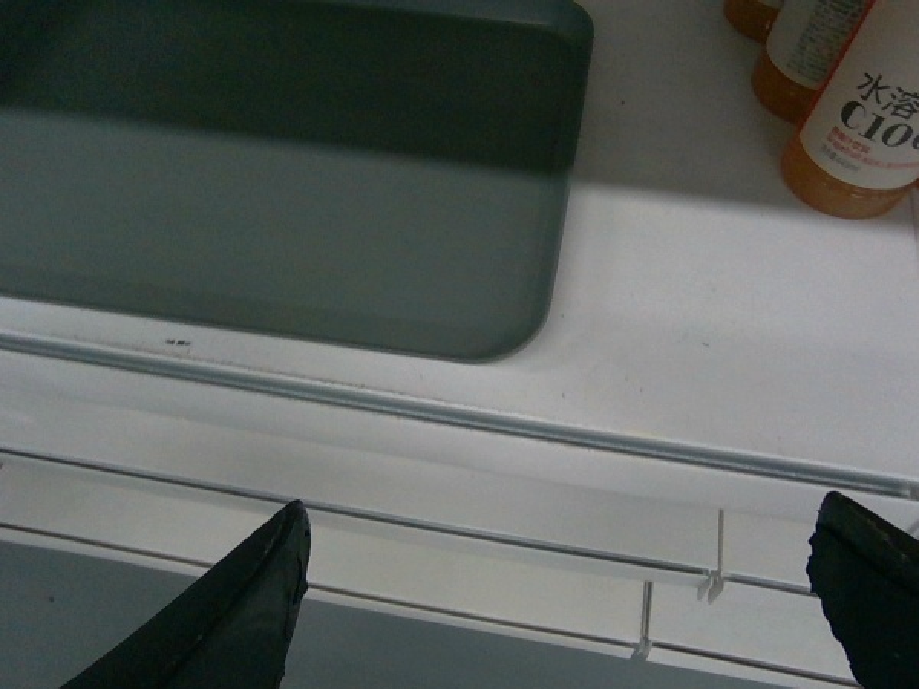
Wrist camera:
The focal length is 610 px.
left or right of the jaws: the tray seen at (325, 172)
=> Left.
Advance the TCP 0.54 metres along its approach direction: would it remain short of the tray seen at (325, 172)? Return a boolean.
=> False
